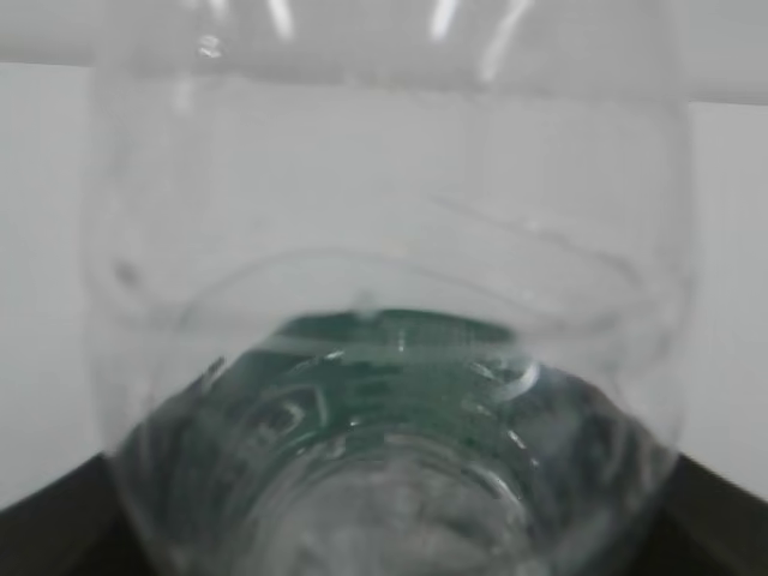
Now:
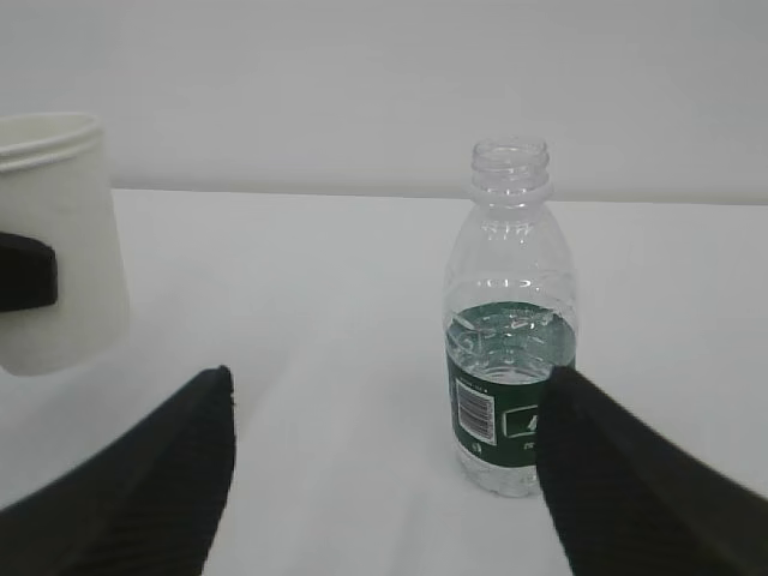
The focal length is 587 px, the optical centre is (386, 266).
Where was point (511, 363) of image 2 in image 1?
out of view
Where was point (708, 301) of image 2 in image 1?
[734, 258]
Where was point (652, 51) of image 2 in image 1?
out of view
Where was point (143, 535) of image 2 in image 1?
on the gripper
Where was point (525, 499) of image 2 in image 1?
out of view
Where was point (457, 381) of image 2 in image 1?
out of view
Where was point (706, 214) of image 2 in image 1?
[699, 112]
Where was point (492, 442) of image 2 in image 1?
out of view
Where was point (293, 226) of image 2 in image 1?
[45, 116]
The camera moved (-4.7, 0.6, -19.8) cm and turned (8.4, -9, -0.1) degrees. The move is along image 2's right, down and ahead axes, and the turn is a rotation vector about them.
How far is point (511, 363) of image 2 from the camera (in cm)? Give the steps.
Match in image 1: out of view, so can't triangulate
Depth by eye ≈ 24.7 cm
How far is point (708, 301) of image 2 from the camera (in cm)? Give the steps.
Match in image 1: (734, 258)
Lens distortion: small
Without the rotation = (734, 258) rotated by (-8.4, 9, 0.1) degrees = (877, 350)
Parallax in x = 877 - 708 = 169 px
Pixels from centre = 877 - 386 = 491 px
Depth = (focal length * move right - pixels from centre * move ahead) / parallax = (587 * (-4.7) - 491 * (-19.8)) / 169 = (-2758.9 - (-9721.8)) / 169 = 6962.9 / 169 = 41.2 cm
